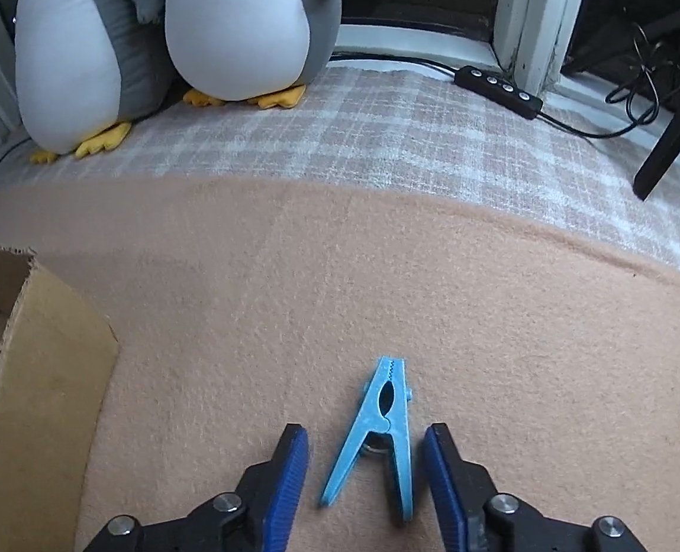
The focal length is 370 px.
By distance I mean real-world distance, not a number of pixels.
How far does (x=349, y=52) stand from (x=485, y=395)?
29.5 cm

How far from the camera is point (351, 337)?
0.464 ft

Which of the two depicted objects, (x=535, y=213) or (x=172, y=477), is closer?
(x=172, y=477)

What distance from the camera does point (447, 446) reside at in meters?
0.09

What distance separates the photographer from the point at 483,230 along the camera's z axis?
6.53 inches

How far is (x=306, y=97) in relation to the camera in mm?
251

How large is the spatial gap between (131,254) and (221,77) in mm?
138

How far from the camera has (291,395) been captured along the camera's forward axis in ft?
0.43

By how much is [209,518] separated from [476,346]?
11.3 cm

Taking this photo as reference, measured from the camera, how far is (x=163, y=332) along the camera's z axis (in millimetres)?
150

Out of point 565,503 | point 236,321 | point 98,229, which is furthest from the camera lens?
point 98,229

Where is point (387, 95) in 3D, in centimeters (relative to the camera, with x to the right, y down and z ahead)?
(3.2, -13.4, 24.4)

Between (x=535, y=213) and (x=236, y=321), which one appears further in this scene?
(x=535, y=213)

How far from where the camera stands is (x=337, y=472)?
107 mm

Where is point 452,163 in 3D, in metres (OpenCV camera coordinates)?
(0.063, -0.067, 0.198)

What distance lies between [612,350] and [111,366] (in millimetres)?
226

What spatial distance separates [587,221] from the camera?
170 mm

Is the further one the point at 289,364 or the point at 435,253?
the point at 435,253

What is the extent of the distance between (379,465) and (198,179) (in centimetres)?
18.5

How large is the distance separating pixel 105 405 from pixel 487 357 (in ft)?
0.55

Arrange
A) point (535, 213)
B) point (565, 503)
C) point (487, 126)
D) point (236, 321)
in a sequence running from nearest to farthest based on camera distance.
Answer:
point (565, 503) < point (236, 321) < point (535, 213) < point (487, 126)

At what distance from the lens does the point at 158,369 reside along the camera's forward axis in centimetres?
14.1

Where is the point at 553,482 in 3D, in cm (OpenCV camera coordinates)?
(7.9, 7.3, 10.2)
